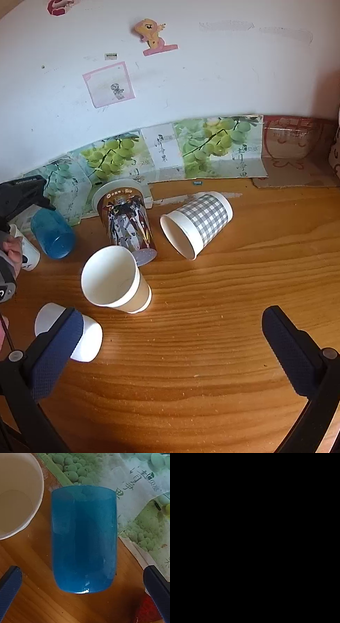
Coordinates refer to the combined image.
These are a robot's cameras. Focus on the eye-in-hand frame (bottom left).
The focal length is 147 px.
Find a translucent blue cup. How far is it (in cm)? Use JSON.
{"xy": [83, 540], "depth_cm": 12.9}
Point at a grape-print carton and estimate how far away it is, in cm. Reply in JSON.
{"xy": [129, 461], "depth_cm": 20.9}
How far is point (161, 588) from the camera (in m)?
0.08
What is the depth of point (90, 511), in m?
0.13
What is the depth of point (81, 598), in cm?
17.6
